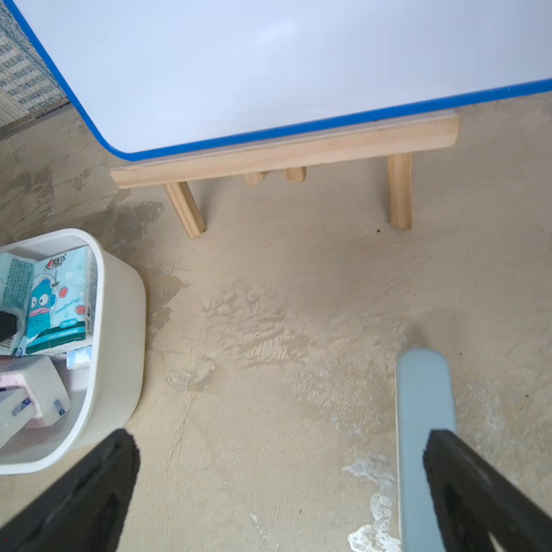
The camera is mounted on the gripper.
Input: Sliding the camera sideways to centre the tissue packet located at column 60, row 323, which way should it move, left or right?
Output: left
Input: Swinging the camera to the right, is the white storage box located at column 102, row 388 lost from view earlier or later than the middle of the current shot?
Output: earlier
